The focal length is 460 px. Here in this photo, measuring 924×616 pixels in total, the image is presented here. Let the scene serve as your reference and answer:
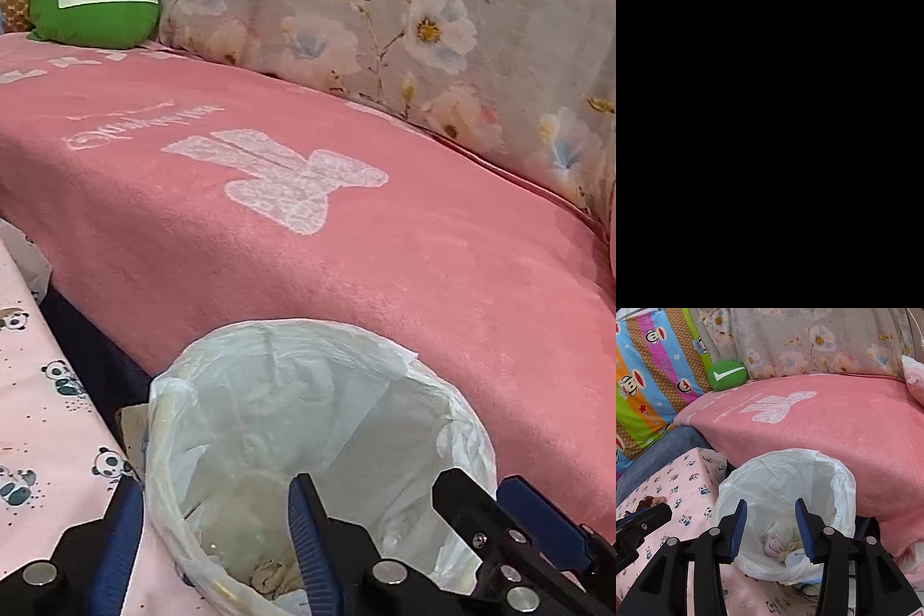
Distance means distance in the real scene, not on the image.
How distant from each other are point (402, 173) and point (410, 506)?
483mm

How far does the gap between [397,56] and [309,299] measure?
0.74 metres

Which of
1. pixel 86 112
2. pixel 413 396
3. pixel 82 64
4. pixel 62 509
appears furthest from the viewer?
pixel 82 64

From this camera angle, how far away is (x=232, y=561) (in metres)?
0.40

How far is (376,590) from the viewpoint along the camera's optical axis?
0.07m

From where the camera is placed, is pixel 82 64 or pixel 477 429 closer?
pixel 477 429

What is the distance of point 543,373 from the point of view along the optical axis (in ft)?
1.33

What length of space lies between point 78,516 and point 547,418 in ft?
1.24

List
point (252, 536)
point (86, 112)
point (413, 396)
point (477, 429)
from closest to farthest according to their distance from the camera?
point (477, 429)
point (413, 396)
point (252, 536)
point (86, 112)

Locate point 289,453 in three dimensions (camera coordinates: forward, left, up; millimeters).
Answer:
(451, 16, -147)

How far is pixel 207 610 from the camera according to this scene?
193 millimetres

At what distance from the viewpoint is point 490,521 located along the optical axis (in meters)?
0.14

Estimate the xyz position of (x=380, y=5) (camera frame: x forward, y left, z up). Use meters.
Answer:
(0.811, -0.186, 0.639)

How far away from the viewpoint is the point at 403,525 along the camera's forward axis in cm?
36.4

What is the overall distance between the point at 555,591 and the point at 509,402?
0.959 ft

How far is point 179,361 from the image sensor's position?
29.4 centimetres

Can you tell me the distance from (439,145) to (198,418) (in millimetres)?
787

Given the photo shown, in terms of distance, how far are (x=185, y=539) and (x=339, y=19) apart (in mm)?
1018

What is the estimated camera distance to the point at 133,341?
1.734ft

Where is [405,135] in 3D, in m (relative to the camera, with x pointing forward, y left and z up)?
(0.854, -0.202, 0.341)

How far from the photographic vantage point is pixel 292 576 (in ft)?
1.27

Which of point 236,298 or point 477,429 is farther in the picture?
point 236,298

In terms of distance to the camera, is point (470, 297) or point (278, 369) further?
point (470, 297)
